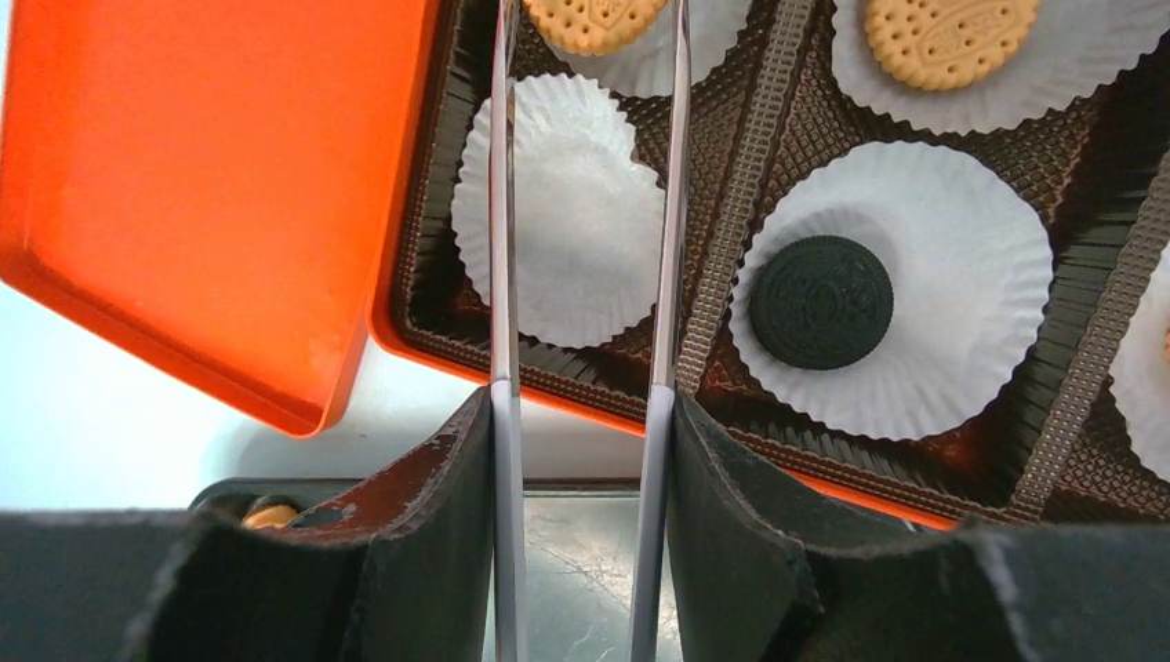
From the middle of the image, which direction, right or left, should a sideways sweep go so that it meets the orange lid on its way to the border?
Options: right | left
left
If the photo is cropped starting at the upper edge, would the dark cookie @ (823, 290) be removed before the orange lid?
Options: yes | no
no
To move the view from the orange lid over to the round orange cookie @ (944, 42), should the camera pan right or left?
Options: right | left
right
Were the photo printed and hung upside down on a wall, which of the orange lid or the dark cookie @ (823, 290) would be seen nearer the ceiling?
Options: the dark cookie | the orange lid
the dark cookie
